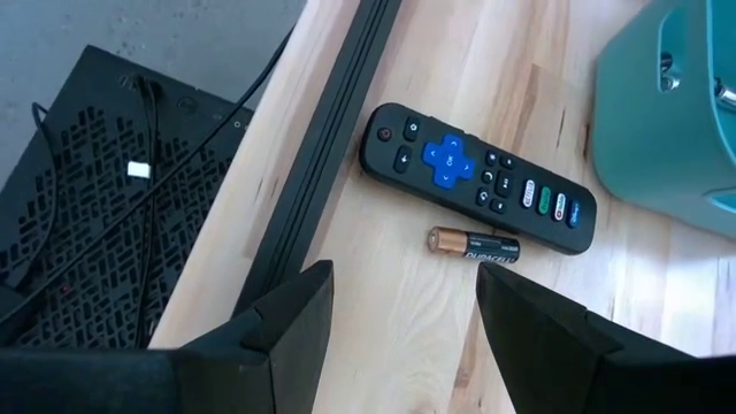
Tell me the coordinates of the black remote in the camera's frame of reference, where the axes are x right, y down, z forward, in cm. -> (2.9, -2.5, 18.1)
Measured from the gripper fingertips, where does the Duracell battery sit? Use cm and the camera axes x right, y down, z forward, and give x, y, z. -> (4.5, -0.1, 8.1)
